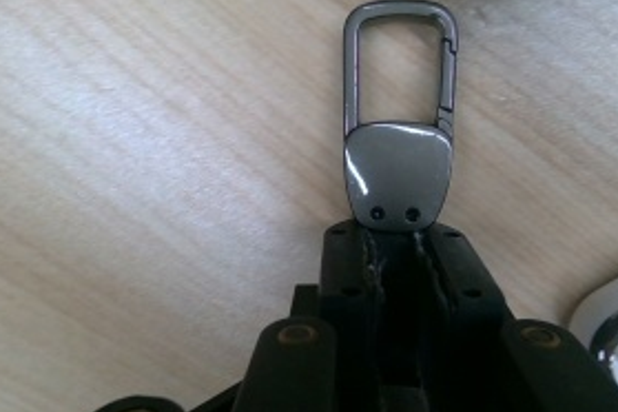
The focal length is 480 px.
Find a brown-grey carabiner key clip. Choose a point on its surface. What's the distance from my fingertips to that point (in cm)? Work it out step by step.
Where the fingertips would meet: pixel (389, 271), depth ≈ 11.2 cm
Brown-grey carabiner key clip: pixel (399, 151), depth ≈ 8.1 cm
Ahead = object depth − fingertip depth = 8.1 − 11.2 = -3.1 cm
Right of the fingertips ≈ -0.1 cm
Down from the fingertips ≈ -2.2 cm
Straight-line distance = √(ahead² + right² + down²) = √((-3.1)² + (-0.1)² + (-2.2)²) = 3.8 cm
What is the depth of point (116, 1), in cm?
9.2
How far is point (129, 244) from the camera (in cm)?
10.6
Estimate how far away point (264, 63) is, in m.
0.095
